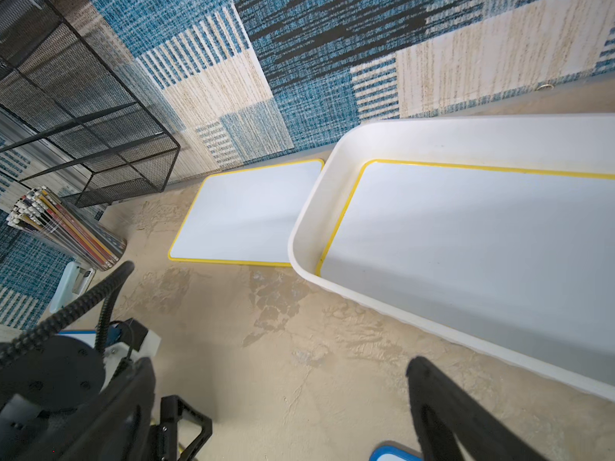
Input: please estimate depth for the back whiteboard at 244,215
Output: Maybe 19.3 in.
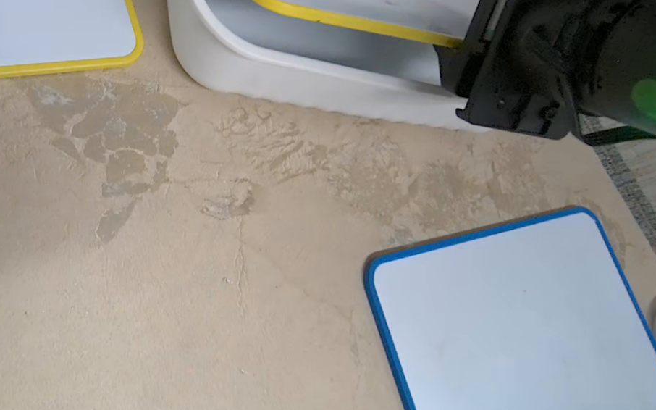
Input: please estimate depth for the storage box at 284,82
Output: Maybe 13.6 in.
